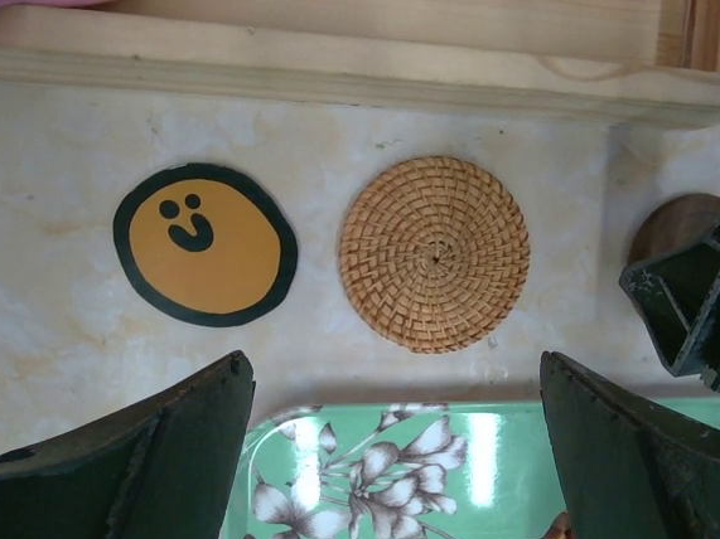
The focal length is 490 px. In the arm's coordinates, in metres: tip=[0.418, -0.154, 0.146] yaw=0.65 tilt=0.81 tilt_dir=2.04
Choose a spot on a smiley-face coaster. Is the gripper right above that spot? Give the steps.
Smiley-face coaster: at (206, 244)
Where the gripper would land: (359, 321)
Error right in the picture: about -0.079 m
Error up in the picture: about 0.044 m
Picture right, in the arm's axes = (cos(yaw), sin(yaw)) = (cos(0.65), sin(0.65)) = (0.796, 0.605)
Picture up, in the arm's axes = (-sin(yaw), cos(yaw)) = (-0.605, 0.796)
Move = error right * picture right + error up * picture up = -0.079 * (0.796, 0.605) + 0.044 * (-0.605, 0.796) = (-0.090, -0.013) m
Target = tip + move = (0.418, -0.154) + (-0.090, -0.013) = (0.328, -0.167) m
Length of the move = sqrt((-0.090)^2 + (-0.013)^2) = 0.091 m
Lined up (within 0.02 m)? 0.091 >= 0.02, so no
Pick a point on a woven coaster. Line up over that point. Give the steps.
Woven coaster: at (433, 246)
Where the gripper would land: (359, 321)
Error right in the picture: about 0.041 m
Error up in the picture: about 0.042 m
Picture right, in the arm's axes = (cos(yaw), sin(yaw)) = (cos(0.65), sin(0.65)) = (0.796, 0.605)
Picture up, in the arm's axes = (-sin(yaw), cos(yaw)) = (-0.605, 0.796)
Move = error right * picture right + error up * picture up = 0.041 * (0.796, 0.605) + 0.042 * (-0.605, 0.796) = (0.007, 0.058) m
Target = tip + move = (0.418, -0.154) + (0.007, 0.058) = (0.425, -0.096) m
Length of the move = sqrt(0.007^2 + 0.058^2) = 0.058 m
Lined up before moving (within 0.02 m)? 0.058 >= 0.02, so no
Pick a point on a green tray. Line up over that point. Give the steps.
Green tray: at (363, 504)
Where the gripper would land: (359, 321)
Error right in the picture: about 0.001 m
Error up in the picture: about -0.106 m
Picture right, in the arm's axes = (cos(yaw), sin(yaw)) = (cos(0.65), sin(0.65)) = (0.796, 0.605)
Picture up, in the arm's axes = (-sin(yaw), cos(yaw)) = (-0.605, 0.796)
Move = error right * picture right + error up * picture up = 0.001 * (0.796, 0.605) + (-0.106) * (-0.605, 0.796) = (0.065, -0.084) m
Target = tip + move = (0.418, -0.154) + (0.065, -0.084) = (0.483, -0.238) m
Length of the move = sqrt(0.065^2 + (-0.084)^2) = 0.106 m
Lined up before moving (within 0.02 m)? 0.106 >= 0.02, so no
